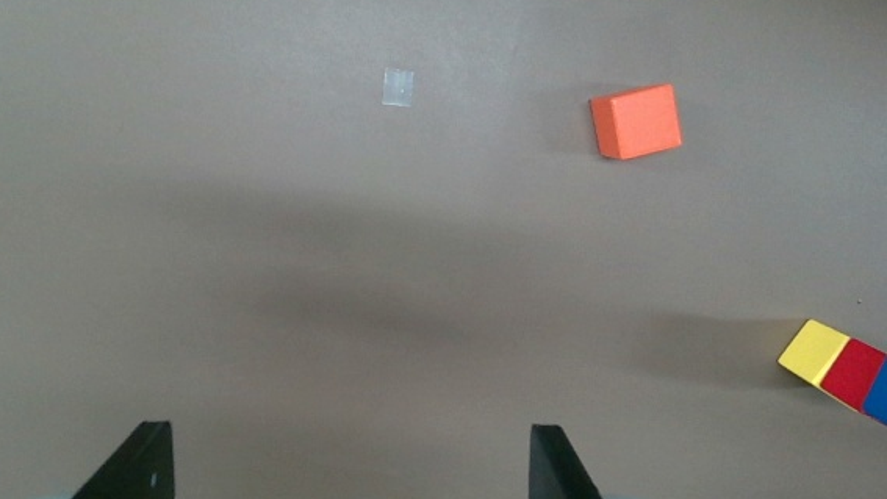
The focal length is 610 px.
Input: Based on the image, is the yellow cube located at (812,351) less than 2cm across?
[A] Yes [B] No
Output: [B]
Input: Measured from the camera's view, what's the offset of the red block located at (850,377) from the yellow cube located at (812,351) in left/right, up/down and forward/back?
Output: 0.3cm to the right, 1.2cm down, 3.8cm back
